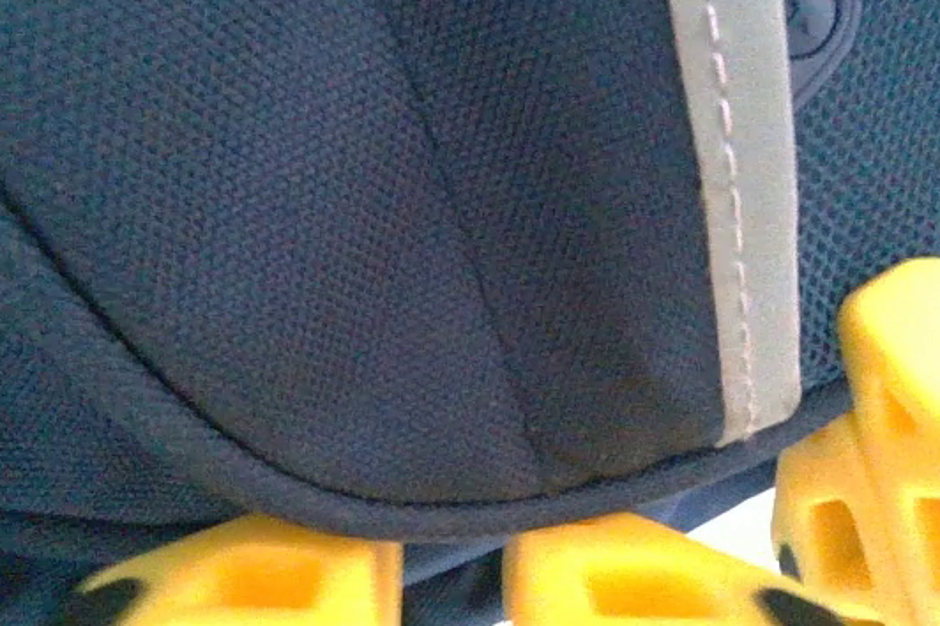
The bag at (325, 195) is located 0.052 m from the end effector's fingertips.
